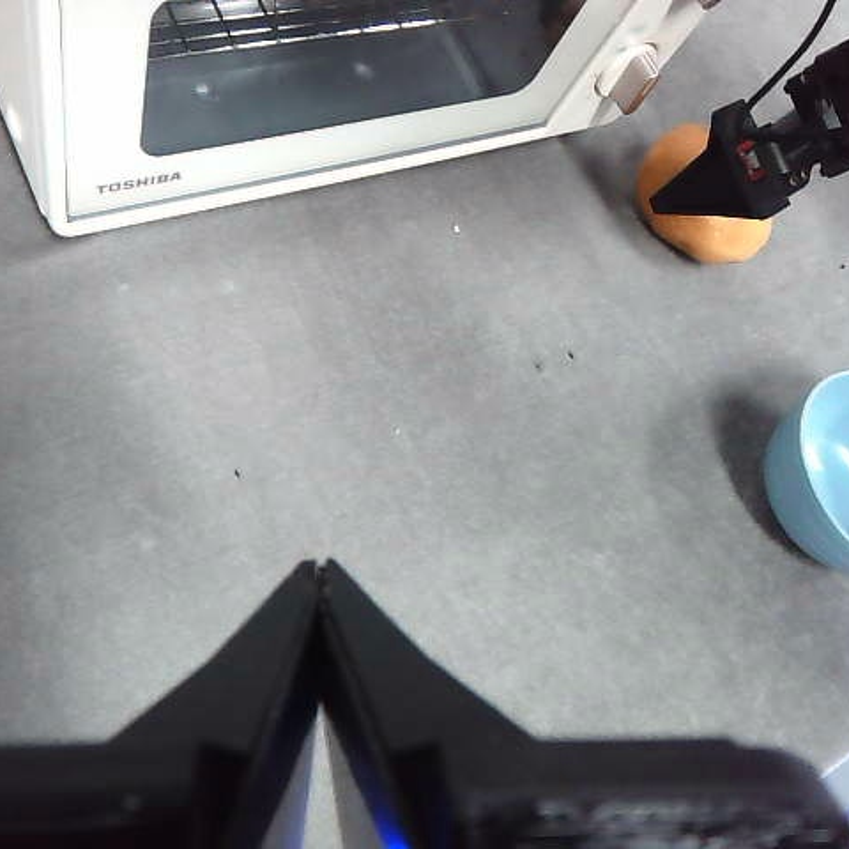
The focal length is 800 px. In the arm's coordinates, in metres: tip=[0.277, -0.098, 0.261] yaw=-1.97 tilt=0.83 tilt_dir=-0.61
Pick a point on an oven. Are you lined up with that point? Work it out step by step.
Oven: at (322, 91)
Where the gripper would land if it went straight down: (185, 746)
Offset right in the picture ≈ 0.051 m
Offset up in the picture ≈ 0.350 m
Picture right, in the arm's axes = (cos(yaw), sin(yaw)) = (cos(-1.97), sin(-1.97)) = (-0.389, -0.921)
Picture up, in the arm's axes = (-sin(yaw), cos(yaw)) = (0.921, -0.389)
Move = offset right · picture right + offset up · picture up = 0.051 · (-0.389, -0.921) + 0.350 · (0.921, -0.389) = (0.303, -0.183) m
New position = tip + move = (0.277, -0.098) + (0.303, -0.183) = (0.580, -0.281) m
Distance to move = √(0.303² + (-0.183)²) = 0.354 m
Lined up (within 0.02 m)? 0.354 ≥ 0.02, so no
